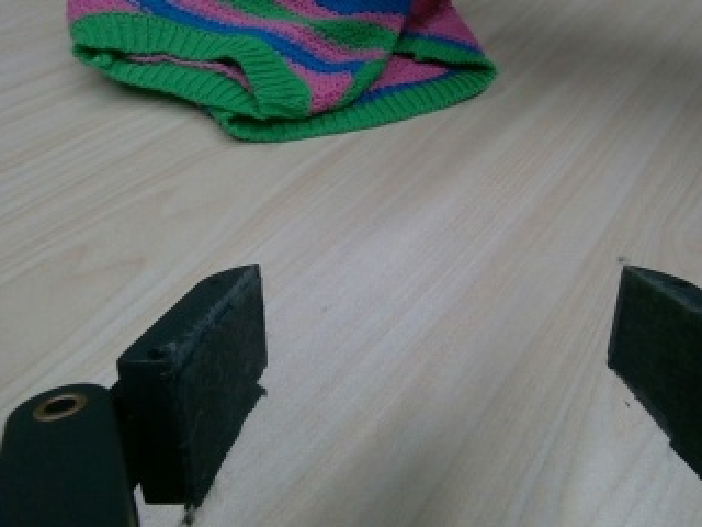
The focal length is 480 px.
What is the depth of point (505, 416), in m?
0.150
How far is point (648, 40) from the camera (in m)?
0.303
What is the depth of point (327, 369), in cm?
15.5
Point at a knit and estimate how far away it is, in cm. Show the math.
Position in the image: (284, 55)
Endpoints: (102, 71), (494, 71)
Size in pixels = 494 - 102 = 392 px
Physical size ≈ 19.5 cm
Depth = focal length * physical size / size in pixels = 480 * 19.5 / 392 = 23.9 cm
